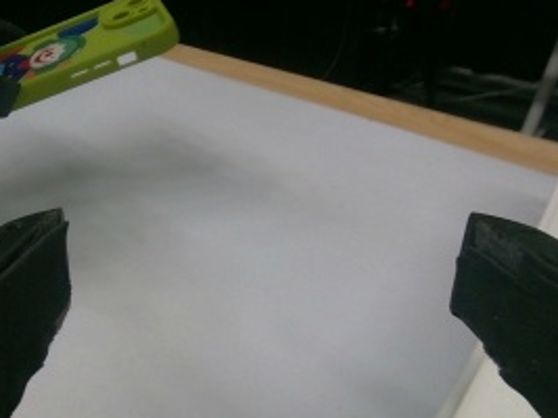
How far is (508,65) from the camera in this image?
2050mm

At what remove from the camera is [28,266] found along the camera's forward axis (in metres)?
0.070

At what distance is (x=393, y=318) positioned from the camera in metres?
0.268

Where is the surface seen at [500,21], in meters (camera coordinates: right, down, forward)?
(0.887, -0.760, 1.976)

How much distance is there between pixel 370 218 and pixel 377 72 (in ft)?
5.434

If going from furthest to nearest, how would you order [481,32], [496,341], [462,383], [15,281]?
[481,32] → [462,383] → [496,341] → [15,281]

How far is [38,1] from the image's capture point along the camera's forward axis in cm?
108.2

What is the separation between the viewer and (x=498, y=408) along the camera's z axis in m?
0.225

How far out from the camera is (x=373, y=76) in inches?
72.72

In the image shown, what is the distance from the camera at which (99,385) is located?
0.732ft

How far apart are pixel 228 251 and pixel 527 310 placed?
23.8cm

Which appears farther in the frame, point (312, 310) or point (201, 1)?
point (201, 1)

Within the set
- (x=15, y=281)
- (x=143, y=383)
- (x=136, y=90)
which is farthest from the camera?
(x=136, y=90)

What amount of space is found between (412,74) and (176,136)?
6.091 ft

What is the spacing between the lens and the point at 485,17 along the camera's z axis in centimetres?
199.5

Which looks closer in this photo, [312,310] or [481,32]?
[312,310]

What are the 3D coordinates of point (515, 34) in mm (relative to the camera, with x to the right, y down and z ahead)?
(940, -705, 1973)

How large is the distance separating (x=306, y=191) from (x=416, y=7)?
5.990 ft

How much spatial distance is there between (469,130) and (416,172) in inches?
5.18

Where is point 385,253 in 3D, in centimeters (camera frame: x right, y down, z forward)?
(6.8, 3.0, 31.0)

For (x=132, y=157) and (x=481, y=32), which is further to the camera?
(x=481, y=32)

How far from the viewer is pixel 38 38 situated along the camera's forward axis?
28.5 cm

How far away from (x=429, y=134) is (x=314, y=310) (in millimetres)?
277
